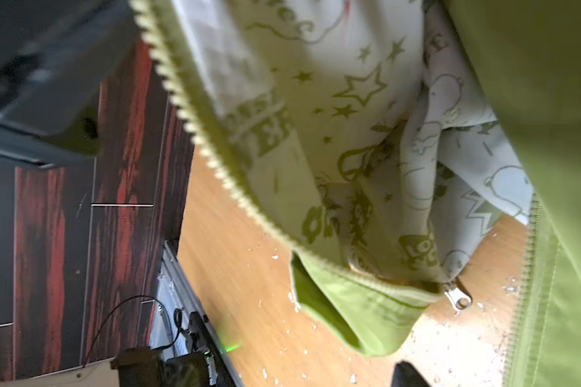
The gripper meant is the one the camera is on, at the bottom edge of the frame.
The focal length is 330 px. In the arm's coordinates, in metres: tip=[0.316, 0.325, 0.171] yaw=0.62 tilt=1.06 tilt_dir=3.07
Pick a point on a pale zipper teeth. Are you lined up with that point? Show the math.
Pale zipper teeth: pixel (527, 278)
Going straight down, the gripper lands at: (512, 308)
Gap right in the image ≈ 0.013 m
Gap up in the image ≈ 0.018 m
Image right, in the arm's axes = (cos(yaw), sin(yaw)) = (cos(0.62), sin(0.62)) = (0.814, 0.581)
Image up, in the arm's axes = (-sin(yaw), cos(yaw)) = (-0.581, 0.814)
Move = gap right · image right + gap up · image up = 0.013 · (0.814, 0.581) + 0.018 · (-0.581, 0.814) = (0.000, 0.022) m
New position = tip + move = (0.316, 0.325) + (0.000, 0.022) = (0.316, 0.347) m
Length of the move = √(0.000² + 0.022²) = 0.022 m
Lined up (within 0.02 m)? 0.022 ≥ 0.02, so no
